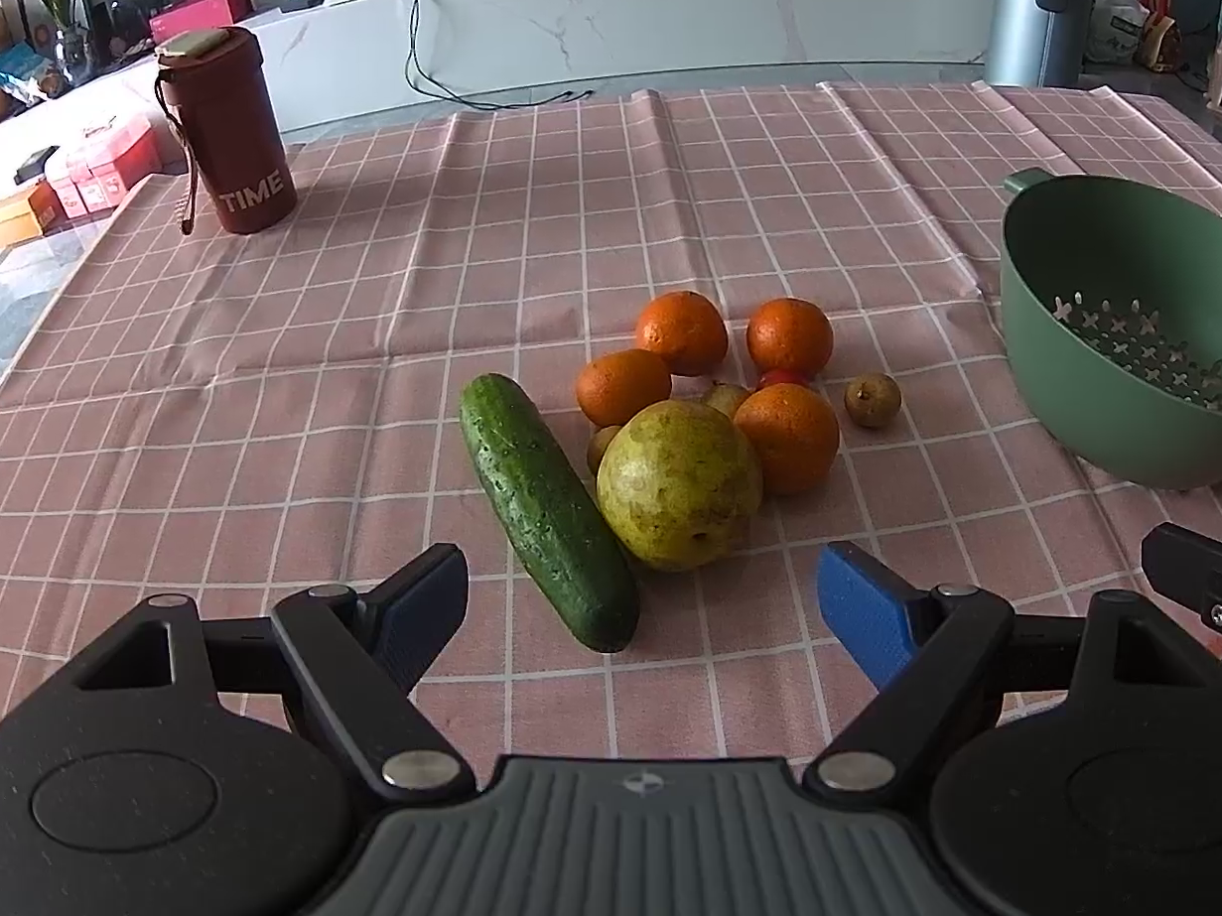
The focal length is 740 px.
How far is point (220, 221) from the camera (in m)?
0.53
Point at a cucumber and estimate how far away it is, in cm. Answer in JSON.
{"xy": [549, 511], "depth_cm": 28.4}
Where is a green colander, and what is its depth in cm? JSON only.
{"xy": [1164, 352], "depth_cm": 37.0}
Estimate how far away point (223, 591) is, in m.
0.30
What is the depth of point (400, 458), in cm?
35.5
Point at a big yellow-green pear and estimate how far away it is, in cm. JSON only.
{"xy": [678, 486], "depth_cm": 26.4}
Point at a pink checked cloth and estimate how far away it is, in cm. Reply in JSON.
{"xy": [340, 332], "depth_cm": 42.8}
